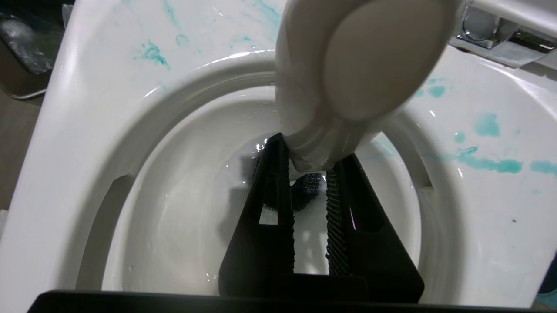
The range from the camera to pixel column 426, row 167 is 9 inches.
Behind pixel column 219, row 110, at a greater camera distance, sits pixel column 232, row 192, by 4 inches.
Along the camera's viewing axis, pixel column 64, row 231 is 8 inches out.
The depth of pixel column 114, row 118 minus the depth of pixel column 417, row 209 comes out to -3 inches.
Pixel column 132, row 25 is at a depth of 8 inches.
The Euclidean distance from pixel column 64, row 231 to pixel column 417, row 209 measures 11 inches.
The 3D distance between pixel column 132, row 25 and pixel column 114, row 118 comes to 3 inches.
